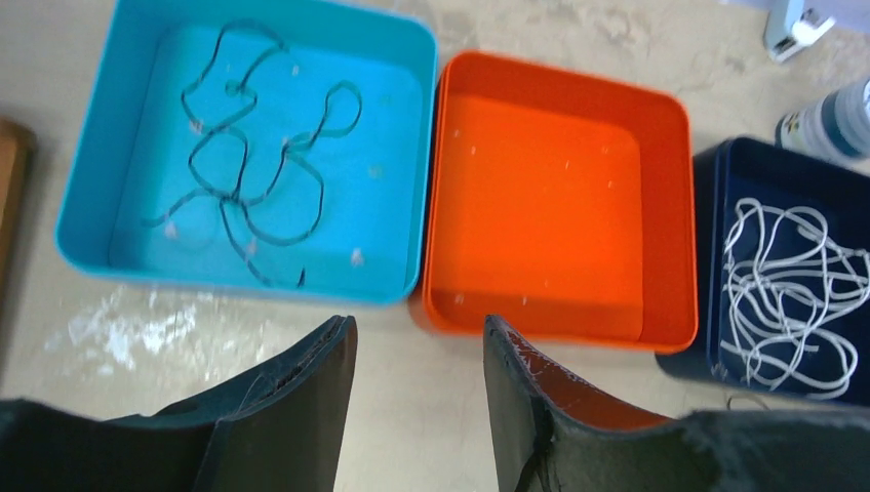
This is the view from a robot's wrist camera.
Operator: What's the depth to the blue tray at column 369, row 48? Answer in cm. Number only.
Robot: 31.2
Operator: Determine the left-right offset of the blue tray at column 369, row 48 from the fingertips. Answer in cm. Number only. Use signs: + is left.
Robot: 4.3
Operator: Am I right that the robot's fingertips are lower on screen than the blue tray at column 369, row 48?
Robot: yes
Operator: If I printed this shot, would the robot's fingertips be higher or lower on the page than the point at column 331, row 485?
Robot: higher
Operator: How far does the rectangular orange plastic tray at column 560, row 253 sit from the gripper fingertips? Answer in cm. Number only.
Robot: 21.3
